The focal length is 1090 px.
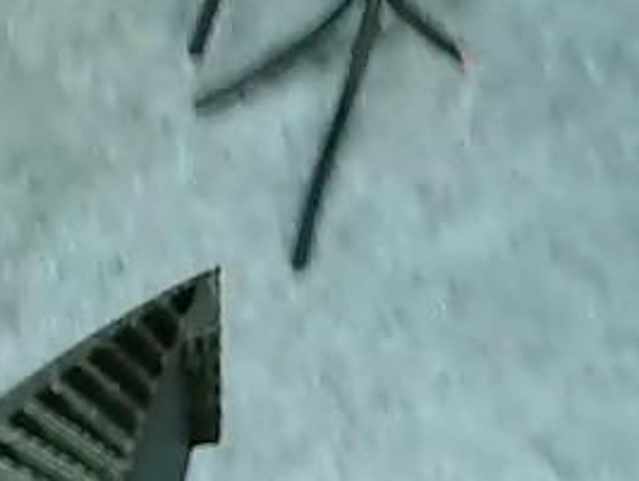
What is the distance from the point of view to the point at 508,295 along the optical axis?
0.284 metres

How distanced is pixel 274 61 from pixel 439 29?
4.3 centimetres

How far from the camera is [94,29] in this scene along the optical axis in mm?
283

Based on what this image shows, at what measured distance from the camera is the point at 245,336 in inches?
11.51

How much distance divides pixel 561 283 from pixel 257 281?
3.07 inches

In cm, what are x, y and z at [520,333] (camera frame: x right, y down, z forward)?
(5.1, 2.3, 28.5)

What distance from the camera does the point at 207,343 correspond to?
123 millimetres

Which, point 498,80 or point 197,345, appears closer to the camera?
point 197,345

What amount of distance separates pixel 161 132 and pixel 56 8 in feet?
0.145

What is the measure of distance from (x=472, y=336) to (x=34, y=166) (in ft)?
0.409

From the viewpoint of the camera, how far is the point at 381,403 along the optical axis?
292 millimetres

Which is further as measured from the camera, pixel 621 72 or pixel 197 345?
pixel 621 72

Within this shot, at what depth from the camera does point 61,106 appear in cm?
28.7

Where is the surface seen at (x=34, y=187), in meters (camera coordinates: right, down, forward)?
(-0.077, -0.014, 0.292)

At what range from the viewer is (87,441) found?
10.2 centimetres

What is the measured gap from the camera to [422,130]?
0.278 meters

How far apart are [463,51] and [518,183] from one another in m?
0.036

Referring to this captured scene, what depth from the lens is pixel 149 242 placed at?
11.45 inches

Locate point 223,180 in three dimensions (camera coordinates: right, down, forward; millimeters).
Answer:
(-25, -16, 286)

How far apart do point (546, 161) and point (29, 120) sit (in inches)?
5.38
